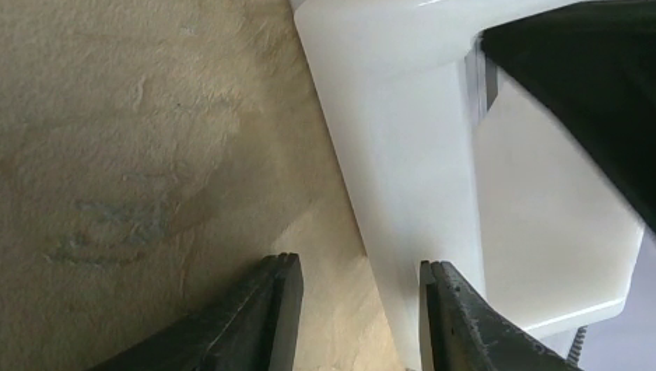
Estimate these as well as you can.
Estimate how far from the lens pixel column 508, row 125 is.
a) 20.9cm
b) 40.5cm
a
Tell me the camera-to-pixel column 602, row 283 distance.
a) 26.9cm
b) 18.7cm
b
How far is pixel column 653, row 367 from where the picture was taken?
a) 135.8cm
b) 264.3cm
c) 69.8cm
c
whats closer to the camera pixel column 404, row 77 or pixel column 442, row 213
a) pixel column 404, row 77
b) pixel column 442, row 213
a
